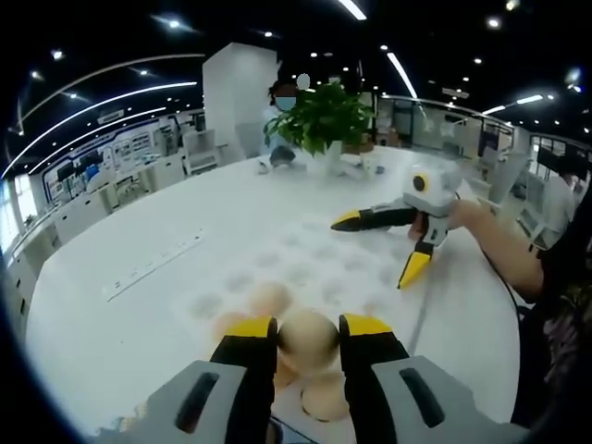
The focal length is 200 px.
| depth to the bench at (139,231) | 399 millimetres |
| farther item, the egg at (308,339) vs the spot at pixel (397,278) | the spot at pixel (397,278) |
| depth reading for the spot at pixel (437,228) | 210 millimetres |
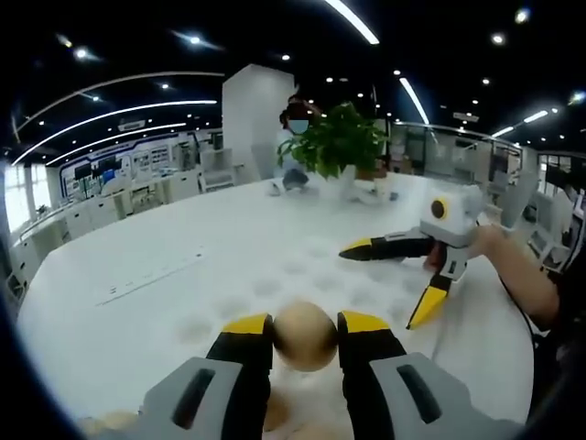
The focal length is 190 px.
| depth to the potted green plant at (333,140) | 559 millimetres |
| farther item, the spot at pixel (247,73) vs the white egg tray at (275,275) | the spot at pixel (247,73) |
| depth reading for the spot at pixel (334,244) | 315 millimetres |
